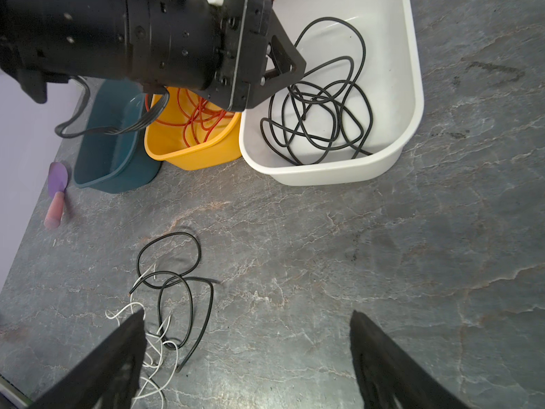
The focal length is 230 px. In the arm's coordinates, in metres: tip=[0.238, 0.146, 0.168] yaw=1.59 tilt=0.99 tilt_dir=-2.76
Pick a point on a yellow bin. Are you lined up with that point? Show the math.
Yellow bin: at (219, 151)
Spot straight below the gripper: (324, 313)
Gap right in the picture ≈ -0.096 m
Gap up in the picture ≈ 0.173 m
Picture right, in the arm's axes = (cos(yaw), sin(yaw)) = (cos(1.59), sin(1.59)) = (-0.019, 1.000)
Picture up, in the arm's axes = (-sin(yaw), cos(yaw)) = (-1.000, -0.019)
Move = gap right × picture right + gap up × picture up = -0.096 × (-0.019, 1.000) + 0.173 × (-1.000, -0.019) = (-0.171, -0.099) m
Goal = tip + move = (0.238, 0.146) + (-0.171, -0.099) = (0.067, 0.047) m
Distance to move = √((-0.171)² + (-0.099)²) = 0.198 m
Lined up (within 0.02 m)? 0.198 ≥ 0.02, so no
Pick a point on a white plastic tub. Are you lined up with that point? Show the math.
White plastic tub: at (376, 11)
Spot straight below the gripper: (324, 313)
Gap right in the picture ≈ 0.111 m
Gap up in the picture ≈ 0.310 m
Picture right, in the arm's axes = (cos(yaw), sin(yaw)) = (cos(1.59), sin(1.59)) = (-0.019, 1.000)
Picture up, in the arm's axes = (-sin(yaw), cos(yaw)) = (-1.000, -0.019)
Move = gap right × picture right + gap up × picture up = 0.111 × (-0.019, 1.000) + 0.310 × (-1.000, -0.019) = (-0.312, 0.105) m
Goal = tip + move = (0.238, 0.146) + (-0.312, 0.105) = (-0.074, 0.251) m
Distance to move = √((-0.312)² + 0.105²) = 0.329 m
Lined up (within 0.02 m)? 0.329 ≥ 0.02, so no
